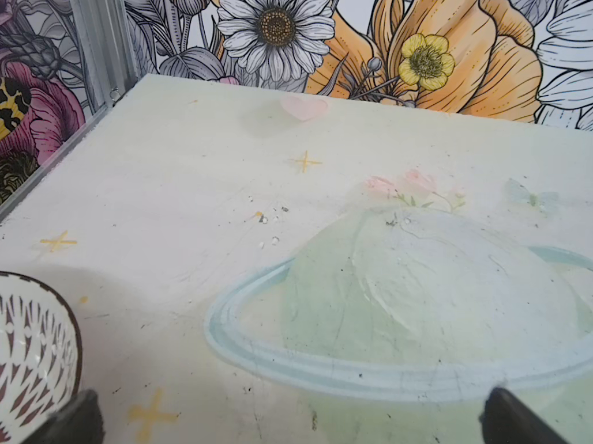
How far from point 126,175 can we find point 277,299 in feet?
0.548

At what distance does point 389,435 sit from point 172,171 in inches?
9.38

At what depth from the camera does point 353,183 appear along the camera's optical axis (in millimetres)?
326

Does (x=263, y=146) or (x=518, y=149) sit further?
(x=518, y=149)

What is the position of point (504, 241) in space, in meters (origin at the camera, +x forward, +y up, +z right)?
(0.292, -0.012, 0.155)

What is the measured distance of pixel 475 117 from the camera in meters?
0.418

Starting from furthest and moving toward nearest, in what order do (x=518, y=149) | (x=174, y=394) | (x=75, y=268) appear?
(x=518, y=149) → (x=75, y=268) → (x=174, y=394)

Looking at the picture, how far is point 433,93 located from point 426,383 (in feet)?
1.067

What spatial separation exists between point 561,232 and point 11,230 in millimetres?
400

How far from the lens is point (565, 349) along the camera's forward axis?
0.764 ft

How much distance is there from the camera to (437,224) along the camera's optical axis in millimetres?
299

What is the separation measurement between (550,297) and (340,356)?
14.8cm

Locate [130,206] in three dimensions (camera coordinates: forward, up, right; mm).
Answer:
(291, 12, -124)

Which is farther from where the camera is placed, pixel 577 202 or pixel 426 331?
pixel 577 202

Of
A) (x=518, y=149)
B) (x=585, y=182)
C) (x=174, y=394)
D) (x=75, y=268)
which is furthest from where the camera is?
(x=518, y=149)

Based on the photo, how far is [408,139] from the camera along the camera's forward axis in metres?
0.380

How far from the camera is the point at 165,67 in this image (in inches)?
18.27

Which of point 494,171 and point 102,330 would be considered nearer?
point 102,330

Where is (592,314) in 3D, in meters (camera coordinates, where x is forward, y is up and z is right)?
(0.251, -0.054, 0.187)

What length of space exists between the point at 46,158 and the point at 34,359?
0.906ft

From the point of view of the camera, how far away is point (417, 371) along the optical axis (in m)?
0.218

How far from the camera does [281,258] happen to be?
0.266m

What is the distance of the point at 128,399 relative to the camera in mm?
199
